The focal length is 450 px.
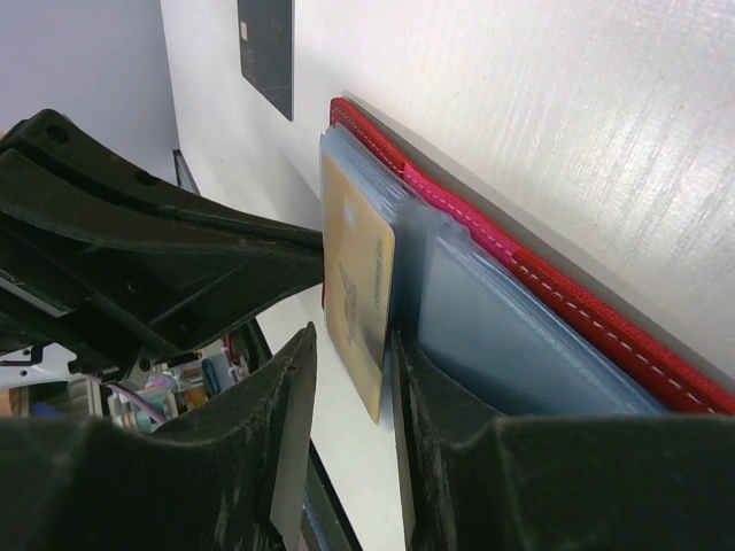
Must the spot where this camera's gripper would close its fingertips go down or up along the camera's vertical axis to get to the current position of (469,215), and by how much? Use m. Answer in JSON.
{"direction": "up", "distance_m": 0.035}

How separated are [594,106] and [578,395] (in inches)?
2.11

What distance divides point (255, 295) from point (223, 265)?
21 mm

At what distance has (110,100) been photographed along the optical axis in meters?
0.575

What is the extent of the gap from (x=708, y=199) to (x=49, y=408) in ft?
8.854

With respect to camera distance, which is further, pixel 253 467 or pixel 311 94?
pixel 311 94

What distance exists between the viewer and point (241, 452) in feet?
0.200

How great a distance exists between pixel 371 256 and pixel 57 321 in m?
0.133

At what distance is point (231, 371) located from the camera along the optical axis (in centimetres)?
56.5

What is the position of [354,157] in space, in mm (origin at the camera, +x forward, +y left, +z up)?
(139, 5, 37)

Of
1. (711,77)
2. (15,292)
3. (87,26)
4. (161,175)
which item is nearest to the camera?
(711,77)

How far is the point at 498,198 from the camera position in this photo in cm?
10.7

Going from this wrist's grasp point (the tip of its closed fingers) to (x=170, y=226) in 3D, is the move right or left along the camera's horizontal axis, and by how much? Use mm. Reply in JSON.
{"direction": "left", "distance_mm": 68}

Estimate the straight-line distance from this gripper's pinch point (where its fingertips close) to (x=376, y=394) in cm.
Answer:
2.5

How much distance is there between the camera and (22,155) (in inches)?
6.01

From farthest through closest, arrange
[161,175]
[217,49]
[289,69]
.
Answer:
1. [161,175]
2. [217,49]
3. [289,69]

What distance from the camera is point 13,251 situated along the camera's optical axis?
15.4 centimetres

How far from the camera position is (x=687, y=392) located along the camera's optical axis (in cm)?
7.4

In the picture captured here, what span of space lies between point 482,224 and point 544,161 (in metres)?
0.020

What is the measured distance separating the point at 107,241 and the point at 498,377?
13.4 cm

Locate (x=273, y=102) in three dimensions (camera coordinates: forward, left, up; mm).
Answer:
(232, 50, 90)

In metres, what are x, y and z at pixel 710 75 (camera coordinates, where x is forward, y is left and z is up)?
(0.065, -0.049, 0.029)

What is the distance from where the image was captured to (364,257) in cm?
13.8

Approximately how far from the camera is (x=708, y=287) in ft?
0.232

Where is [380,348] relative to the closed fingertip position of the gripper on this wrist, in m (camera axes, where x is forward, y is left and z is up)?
(-0.004, -0.009, -0.003)

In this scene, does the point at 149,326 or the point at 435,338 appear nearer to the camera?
the point at 435,338

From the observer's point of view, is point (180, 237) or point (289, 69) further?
point (289, 69)
